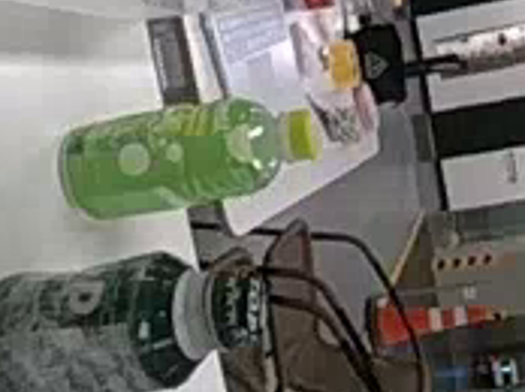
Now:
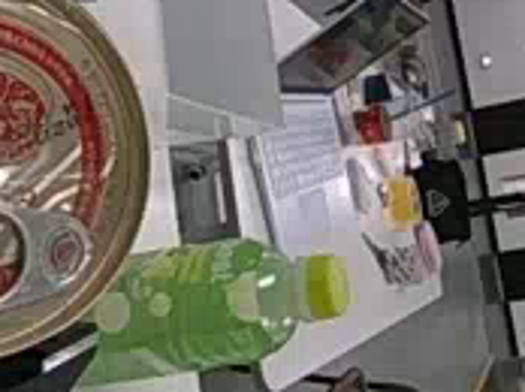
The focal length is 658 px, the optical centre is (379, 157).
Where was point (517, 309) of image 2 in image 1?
[447, 166]
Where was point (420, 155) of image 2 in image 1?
[358, 18]
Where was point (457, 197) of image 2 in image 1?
[393, 59]
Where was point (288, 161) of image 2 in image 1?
[236, 27]
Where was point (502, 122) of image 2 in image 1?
out of view
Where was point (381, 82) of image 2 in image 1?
out of view
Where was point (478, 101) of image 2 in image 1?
out of view
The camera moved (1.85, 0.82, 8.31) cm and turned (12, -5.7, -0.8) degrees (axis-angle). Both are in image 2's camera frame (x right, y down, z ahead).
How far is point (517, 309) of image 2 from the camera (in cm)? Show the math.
In image 1: (447, 166)
Lens distortion: small
With the camera's turn undone = (447, 166) rotated by (-12, 5.7, 0.8) degrees = (516, 309)
Shift in x = 516 - 517 = -1 px, too small to triangulate
Estimated depth ≈ 744.7 cm
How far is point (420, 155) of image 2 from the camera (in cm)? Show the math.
In image 1: (358, 18)
Lens distortion: small
With the camera's turn undone = (358, 18) rotated by (-12, 5.7, 0.8) degrees = (424, 158)
Shift in x = 424 - 420 = 4 px, too small to triangulate
Estimated depth ≈ 182.7 cm
